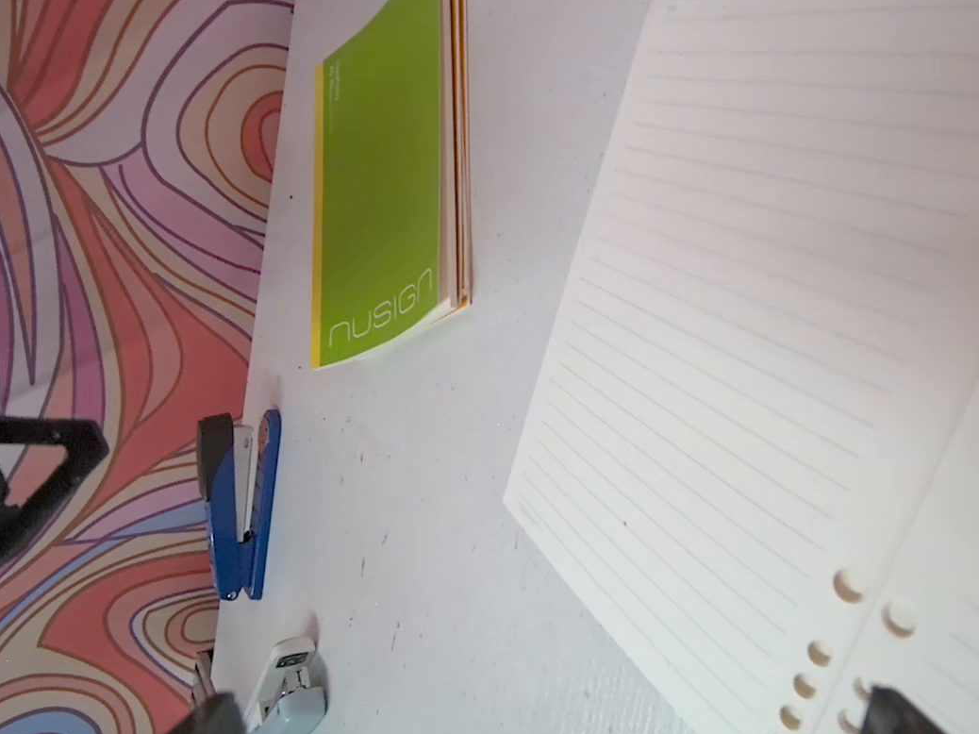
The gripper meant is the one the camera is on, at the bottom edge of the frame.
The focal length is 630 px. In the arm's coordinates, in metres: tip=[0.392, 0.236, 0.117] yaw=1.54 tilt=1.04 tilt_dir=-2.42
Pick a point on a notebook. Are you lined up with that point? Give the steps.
Notebook: at (394, 220)
Going straight down, the gripper lands at: (870, 646)
Error right in the picture ≈ -0.242 m
Error up in the picture ≈ 0.184 m
Picture right, in the arm's axes = (cos(yaw), sin(yaw)) = (cos(1.54), sin(1.54)) = (0.031, 1.000)
Picture up, in the arm's axes = (-sin(yaw), cos(yaw)) = (-1.000, 0.031)
Move = error right × picture right + error up × picture up = -0.242 × (0.031, 1.000) + 0.184 × (-1.000, 0.031) = (-0.192, -0.236) m
Goal = tip + move = (0.392, 0.236) + (-0.192, -0.236) = (0.200, 0.000) m
Length of the move = √((-0.192)² + (-0.236)²) = 0.304 m
Lined up (within 0.02 m)? 0.304 ≥ 0.02, so no
